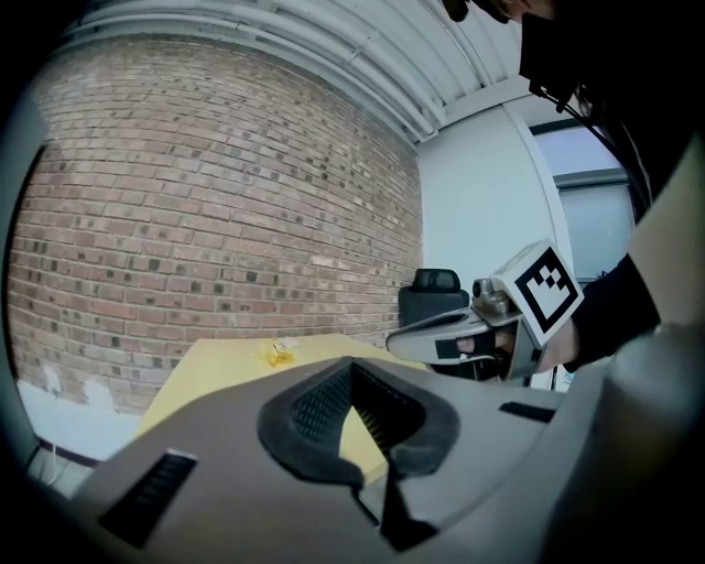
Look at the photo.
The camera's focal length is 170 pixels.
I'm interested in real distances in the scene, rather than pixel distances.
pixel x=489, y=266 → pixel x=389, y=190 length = 989 mm
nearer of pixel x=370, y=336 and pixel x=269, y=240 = pixel x=269, y=240
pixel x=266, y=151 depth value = 622 mm
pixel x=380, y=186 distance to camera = 1117 mm
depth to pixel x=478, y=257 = 1146 mm
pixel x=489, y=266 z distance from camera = 1081 mm
